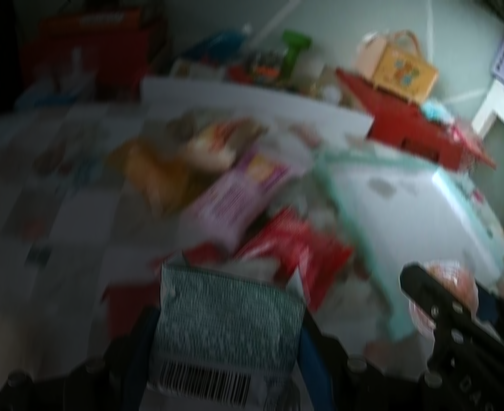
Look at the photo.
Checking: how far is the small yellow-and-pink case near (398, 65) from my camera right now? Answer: 57.9 cm
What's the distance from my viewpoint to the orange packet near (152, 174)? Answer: 23.6 cm
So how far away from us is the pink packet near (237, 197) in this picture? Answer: 23.6 cm
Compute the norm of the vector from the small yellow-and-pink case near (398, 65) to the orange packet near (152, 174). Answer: 67.6 cm
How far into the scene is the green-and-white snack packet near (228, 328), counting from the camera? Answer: 9.4 cm
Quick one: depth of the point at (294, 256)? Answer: 20.8 cm
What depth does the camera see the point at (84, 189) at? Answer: 25.0 cm
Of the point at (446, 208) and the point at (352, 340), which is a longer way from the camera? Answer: the point at (446, 208)
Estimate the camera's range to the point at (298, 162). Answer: 36.3 cm
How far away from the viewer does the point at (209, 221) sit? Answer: 23.6 cm
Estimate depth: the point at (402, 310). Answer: 20.7 cm
